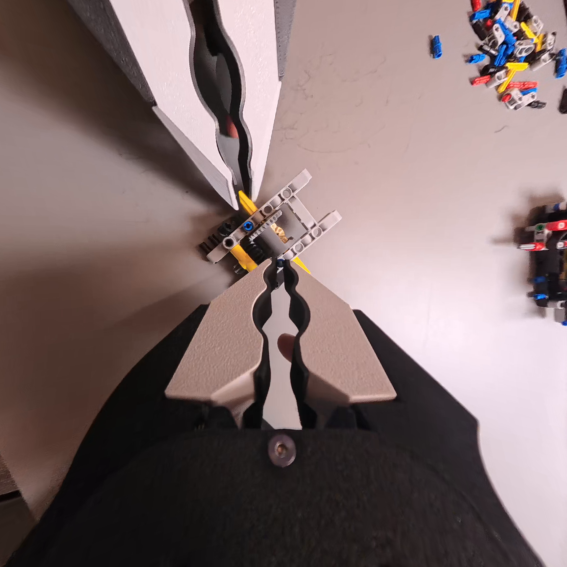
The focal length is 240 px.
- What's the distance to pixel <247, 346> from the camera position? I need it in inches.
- I'd say 3.1 in.
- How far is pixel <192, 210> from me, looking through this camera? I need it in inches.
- Roughly 6.5 in from the viewpoint.
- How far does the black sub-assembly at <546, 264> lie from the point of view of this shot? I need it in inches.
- Close to 8.7 in.
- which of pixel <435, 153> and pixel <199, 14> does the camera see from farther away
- That's pixel <435, 153>.
